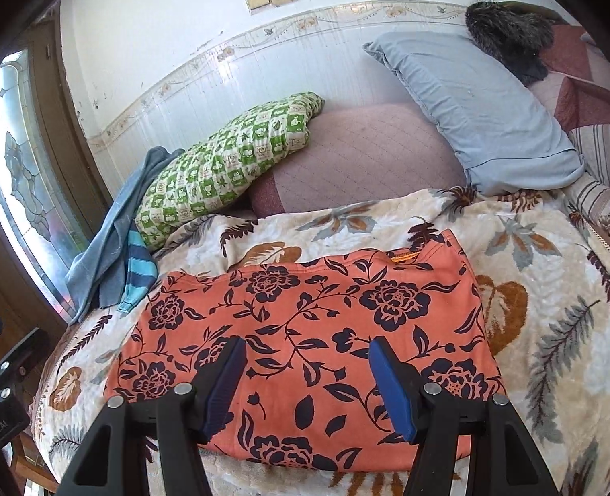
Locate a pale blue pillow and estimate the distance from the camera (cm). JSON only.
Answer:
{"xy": [477, 111], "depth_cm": 34.5}

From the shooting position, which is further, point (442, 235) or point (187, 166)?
point (187, 166)

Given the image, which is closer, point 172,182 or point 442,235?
point 442,235

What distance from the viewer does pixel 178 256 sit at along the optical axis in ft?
1.768

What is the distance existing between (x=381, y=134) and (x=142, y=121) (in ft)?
3.257

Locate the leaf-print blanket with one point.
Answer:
(542, 296)

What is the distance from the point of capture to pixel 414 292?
25.5 centimetres

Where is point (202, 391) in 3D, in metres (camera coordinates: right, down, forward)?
(-0.036, 0.048, 0.069)

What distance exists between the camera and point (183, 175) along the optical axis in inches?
21.40

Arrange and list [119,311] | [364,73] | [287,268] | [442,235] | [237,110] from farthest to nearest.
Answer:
[237,110] > [364,73] > [119,311] > [287,268] > [442,235]

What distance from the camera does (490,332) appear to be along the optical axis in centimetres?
20.8

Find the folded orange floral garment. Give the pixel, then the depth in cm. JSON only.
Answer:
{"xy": [301, 344], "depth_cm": 24.2}

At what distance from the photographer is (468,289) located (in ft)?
0.716

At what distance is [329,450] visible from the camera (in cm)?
14.5

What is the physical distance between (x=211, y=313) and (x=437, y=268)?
305 mm

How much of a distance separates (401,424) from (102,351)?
0.536 meters

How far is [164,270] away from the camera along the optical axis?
50.5cm

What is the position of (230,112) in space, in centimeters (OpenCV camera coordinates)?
(-27.2, -50.7, 78.5)

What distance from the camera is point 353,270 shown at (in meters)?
0.320

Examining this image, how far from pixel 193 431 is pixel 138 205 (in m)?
0.686
